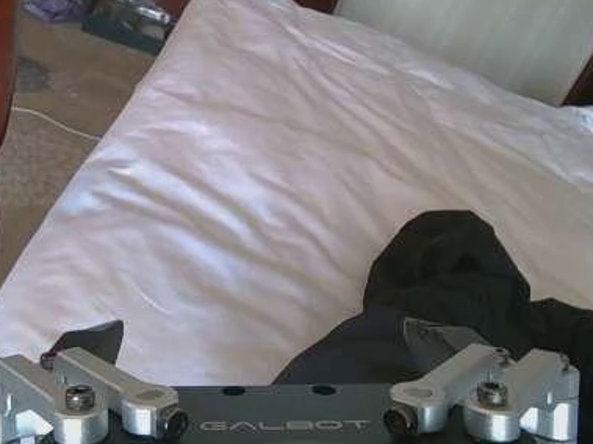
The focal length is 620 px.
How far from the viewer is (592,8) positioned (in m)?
3.59

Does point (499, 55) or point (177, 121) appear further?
point (499, 55)

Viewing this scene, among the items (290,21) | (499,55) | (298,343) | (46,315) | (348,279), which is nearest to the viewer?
(46,315)

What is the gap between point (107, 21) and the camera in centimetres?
271.7

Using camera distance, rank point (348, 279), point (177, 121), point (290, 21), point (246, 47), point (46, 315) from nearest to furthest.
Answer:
1. point (46, 315)
2. point (348, 279)
3. point (177, 121)
4. point (246, 47)
5. point (290, 21)

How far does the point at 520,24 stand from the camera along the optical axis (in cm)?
361.3

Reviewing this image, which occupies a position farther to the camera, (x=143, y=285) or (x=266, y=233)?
(x=266, y=233)

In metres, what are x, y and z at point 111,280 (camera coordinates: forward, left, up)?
(0.446, 0.136, -0.043)

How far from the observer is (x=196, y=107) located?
776 mm

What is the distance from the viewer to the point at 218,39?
1.08 m

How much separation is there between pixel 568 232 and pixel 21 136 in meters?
1.50

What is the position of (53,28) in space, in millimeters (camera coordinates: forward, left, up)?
(2575, 1062, 849)

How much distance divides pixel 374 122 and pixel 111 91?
1550mm

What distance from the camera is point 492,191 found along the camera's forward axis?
929 millimetres

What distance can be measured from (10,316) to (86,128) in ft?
5.48

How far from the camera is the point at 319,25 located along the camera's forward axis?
1.52 meters

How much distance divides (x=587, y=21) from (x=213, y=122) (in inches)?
138.54

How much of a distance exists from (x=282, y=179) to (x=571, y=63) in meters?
3.57

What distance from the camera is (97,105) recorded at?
2123mm

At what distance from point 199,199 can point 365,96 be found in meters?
0.61

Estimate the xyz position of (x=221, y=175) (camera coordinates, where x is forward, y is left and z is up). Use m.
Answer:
(0.651, 0.080, 0.049)

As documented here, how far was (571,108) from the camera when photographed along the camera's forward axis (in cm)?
183.8

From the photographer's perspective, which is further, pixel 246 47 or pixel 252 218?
pixel 246 47
